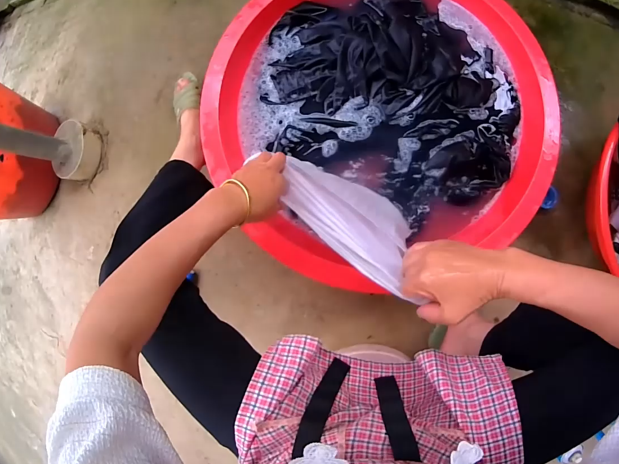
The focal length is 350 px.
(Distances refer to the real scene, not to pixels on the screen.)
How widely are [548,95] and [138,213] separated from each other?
0.784m

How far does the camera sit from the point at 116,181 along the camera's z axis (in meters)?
0.856

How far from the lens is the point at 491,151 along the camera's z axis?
0.607m

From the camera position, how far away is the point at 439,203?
65.9cm

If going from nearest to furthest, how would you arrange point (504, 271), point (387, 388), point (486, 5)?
1. point (504, 271)
2. point (387, 388)
3. point (486, 5)

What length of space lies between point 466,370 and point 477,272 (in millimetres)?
234

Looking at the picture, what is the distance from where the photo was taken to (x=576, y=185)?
701 mm

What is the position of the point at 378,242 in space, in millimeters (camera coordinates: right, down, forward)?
(92, 15, 461)

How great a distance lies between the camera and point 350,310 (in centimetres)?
79.6

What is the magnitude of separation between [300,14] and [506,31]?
0.460 meters

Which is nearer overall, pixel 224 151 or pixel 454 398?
pixel 454 398

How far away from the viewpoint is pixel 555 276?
0.272 metres

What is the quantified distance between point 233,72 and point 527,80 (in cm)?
61.4

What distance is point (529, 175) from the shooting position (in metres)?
0.580

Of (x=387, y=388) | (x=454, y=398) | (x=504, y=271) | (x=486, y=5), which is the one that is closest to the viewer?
(x=504, y=271)

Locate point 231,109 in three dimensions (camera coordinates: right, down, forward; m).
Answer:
(-0.162, -0.237, 0.652)

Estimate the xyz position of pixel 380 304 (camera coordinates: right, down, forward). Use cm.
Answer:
(16.2, 17.2, 79.9)

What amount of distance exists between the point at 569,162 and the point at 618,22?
0.657 metres

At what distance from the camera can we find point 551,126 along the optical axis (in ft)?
1.781

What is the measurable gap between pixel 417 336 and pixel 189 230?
0.607 meters

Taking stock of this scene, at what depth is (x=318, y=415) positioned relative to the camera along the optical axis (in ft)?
1.425

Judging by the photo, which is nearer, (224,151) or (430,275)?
(430,275)
